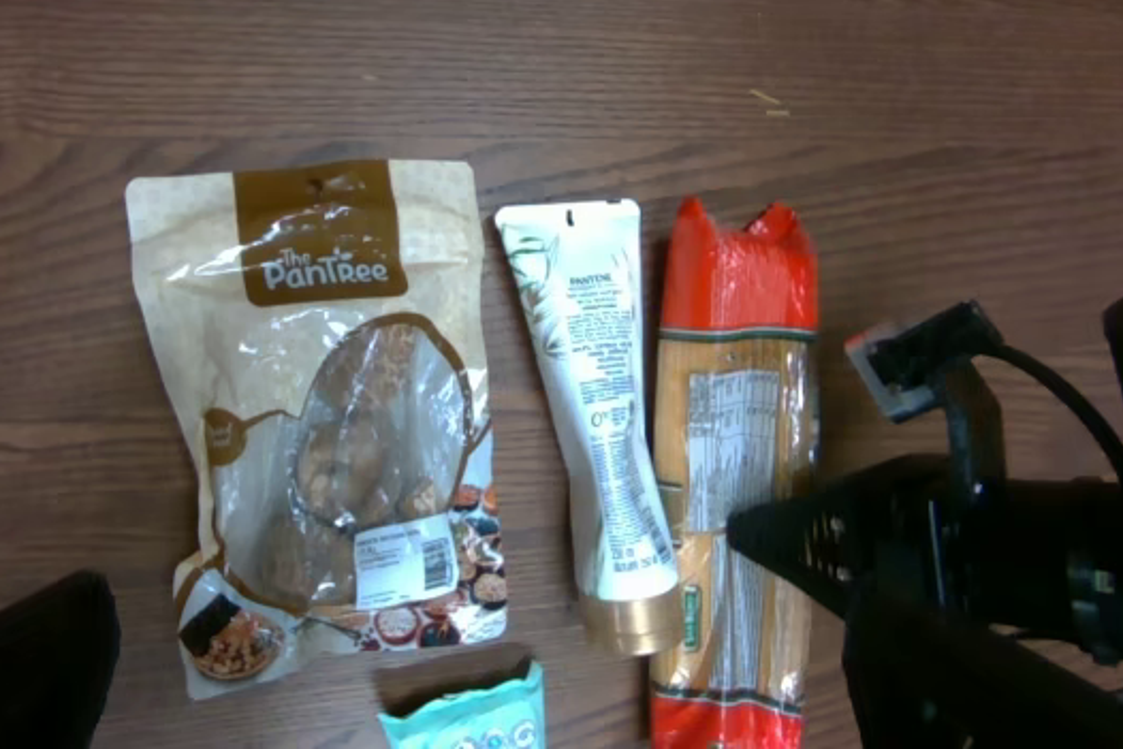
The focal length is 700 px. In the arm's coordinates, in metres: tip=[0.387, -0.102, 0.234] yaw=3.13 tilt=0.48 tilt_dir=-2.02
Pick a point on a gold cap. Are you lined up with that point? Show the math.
Gold cap: at (635, 628)
Going straight down, the gripper lands at: (362, 430)
Error right in the picture ≈ 0.120 m
Error up in the picture ≈ -0.088 m
Picture right, in the arm's axes = (cos(yaw), sin(yaw)) = (cos(3.13), sin(3.13)) = (-1.000, 0.012)
Picture up, in the arm's axes = (-sin(yaw), cos(yaw)) = (-0.012, -1.000)
Move = error right × picture right + error up × picture up = 0.120 × (-1.000, 0.012) + (-0.088) × (-0.012, -1.000) = (-0.119, 0.089) m
Target = tip + move = (0.387, -0.102) + (-0.119, 0.089) = (0.268, -0.013) m
Distance to move = √((-0.119)² + 0.089²) = 0.149 m
Lined up (within 0.02 m)? 0.149 ≥ 0.02, so no
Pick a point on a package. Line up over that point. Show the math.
Package: at (308, 267)
Going straight down, the gripper lands at: (362, 430)
Error right in the picture ≈ -0.024 m
Error up in the picture ≈ 0.071 m
Picture right, in the arm's axes = (cos(yaw), sin(yaw)) = (cos(3.13), sin(3.13)) = (-1.000, 0.012)
Picture up, in the arm's axes = (-sin(yaw), cos(yaw)) = (-0.012, -1.000)
Move = error right × picture right + error up × picture up = -0.024 × (-1.000, 0.012) + 0.071 × (-0.012, -1.000) = (0.023, -0.071) m
Target = tip + move = (0.387, -0.102) + (0.023, -0.071) = (0.410, -0.173) m
Distance to move = √(0.023² + (-0.071)²) = 0.075 m
Lined up already (within 0.02 m)? 0.075 ≥ 0.02, so no
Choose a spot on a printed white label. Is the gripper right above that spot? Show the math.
Printed white label: at (404, 553)
Going straight down, the gripper lands at: (362, 430)
Error right in the picture ≈ 0.020 m
Error up in the picture ≈ -0.057 m
Picture right, in the arm's axes = (cos(yaw), sin(yaw)) = (cos(3.13), sin(3.13)) = (-1.000, 0.012)
Picture up, in the arm's axes = (-sin(yaw), cos(yaw)) = (-0.012, -1.000)
Move = error right × picture right + error up × picture up = 0.020 × (-1.000, 0.012) + (-0.057) × (-0.012, -1.000) = (-0.019, 0.057) m
Target = tip + move = (0.387, -0.102) + (-0.019, 0.057) = (0.368, -0.045) m
Distance to move = √((-0.019)² + 0.057²) = 0.060 m
Lined up (within 0.02 m)? 0.060 ≥ 0.02, so no
